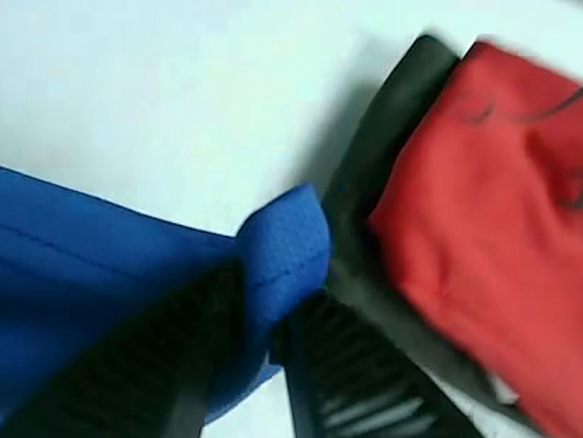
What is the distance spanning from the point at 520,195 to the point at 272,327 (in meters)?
0.176

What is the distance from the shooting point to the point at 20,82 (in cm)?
30.2

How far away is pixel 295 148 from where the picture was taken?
0.322 meters

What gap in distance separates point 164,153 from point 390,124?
10.9 cm

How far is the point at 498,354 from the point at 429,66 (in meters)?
0.140

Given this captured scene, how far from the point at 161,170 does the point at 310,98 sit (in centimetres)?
8.9

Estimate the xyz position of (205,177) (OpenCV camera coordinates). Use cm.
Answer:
(-4.2, -2.0, 30.6)

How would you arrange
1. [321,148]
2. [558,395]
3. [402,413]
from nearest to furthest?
[402,413], [558,395], [321,148]

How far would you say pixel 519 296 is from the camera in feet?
0.842

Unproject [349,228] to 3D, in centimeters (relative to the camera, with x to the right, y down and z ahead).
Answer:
(2.4, 0.4, 26.5)

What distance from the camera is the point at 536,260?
0.865ft

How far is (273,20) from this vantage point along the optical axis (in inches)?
13.62

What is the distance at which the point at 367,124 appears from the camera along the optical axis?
29.9cm

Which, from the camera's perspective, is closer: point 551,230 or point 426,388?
point 426,388

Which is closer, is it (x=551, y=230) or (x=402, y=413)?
(x=402, y=413)

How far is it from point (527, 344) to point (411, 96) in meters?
0.123

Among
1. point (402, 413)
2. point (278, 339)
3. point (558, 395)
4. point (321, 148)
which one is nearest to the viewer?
point (402, 413)

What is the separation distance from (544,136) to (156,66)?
0.188m

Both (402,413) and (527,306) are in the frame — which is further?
(527,306)

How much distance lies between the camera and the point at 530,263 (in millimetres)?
263

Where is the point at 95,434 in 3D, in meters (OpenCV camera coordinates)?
(-0.026, 0.029, 0.086)

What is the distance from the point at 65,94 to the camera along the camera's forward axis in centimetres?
30.4

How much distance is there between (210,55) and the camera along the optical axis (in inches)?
12.99
